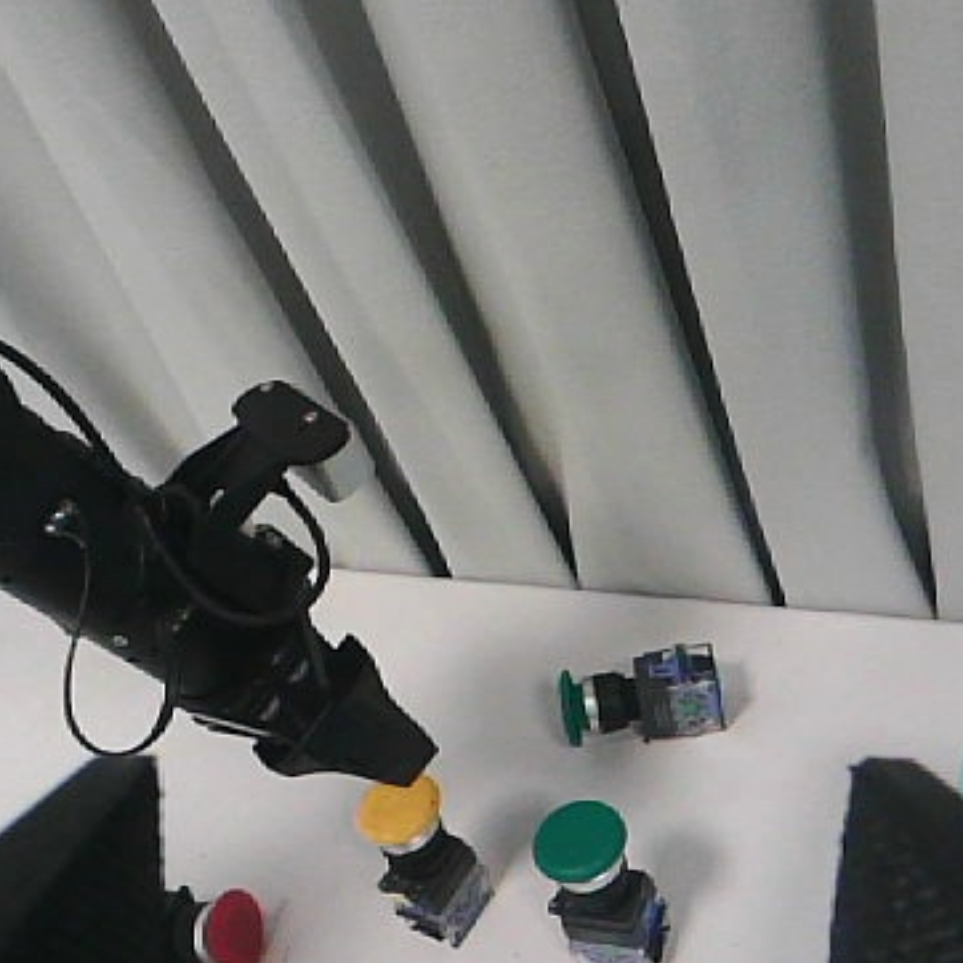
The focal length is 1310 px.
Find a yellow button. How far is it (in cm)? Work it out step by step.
Position in the image: (395, 818)
Endpoints: (356, 819), (440, 805)
Apparent size = √((440 - 356)² + (819 - 805)²) = 85 px
Physical size ≈ 3.7 cm
Depth = focal length · physical size / apparent size = 1310 · 3.7 / 85 = 57.0 cm
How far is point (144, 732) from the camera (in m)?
0.778
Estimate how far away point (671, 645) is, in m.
0.693
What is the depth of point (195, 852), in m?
0.686
